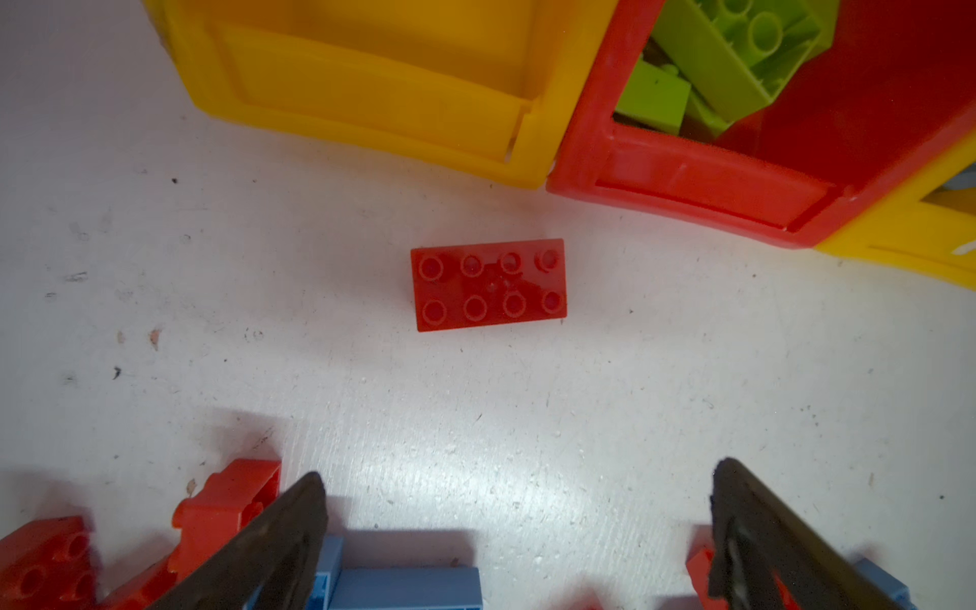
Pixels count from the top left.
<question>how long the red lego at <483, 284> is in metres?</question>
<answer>About 0.063 m.</answer>
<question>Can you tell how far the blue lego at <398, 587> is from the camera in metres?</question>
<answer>About 0.151 m.</answer>
